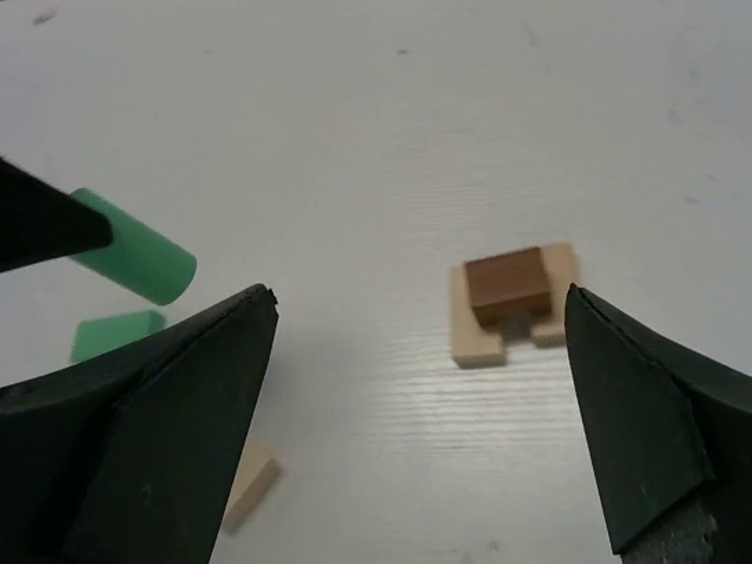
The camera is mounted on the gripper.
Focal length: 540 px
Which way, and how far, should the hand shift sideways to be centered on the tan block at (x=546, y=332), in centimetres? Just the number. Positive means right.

6.6

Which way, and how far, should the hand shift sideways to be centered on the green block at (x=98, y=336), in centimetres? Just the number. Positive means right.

-23.2

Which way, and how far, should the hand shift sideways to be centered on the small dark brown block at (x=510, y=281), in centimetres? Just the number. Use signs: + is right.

4.3

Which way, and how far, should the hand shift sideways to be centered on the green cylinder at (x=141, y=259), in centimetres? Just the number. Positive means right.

-13.3

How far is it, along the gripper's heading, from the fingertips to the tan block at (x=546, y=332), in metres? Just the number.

0.073

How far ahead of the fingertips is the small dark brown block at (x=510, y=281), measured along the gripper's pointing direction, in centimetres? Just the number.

8.6

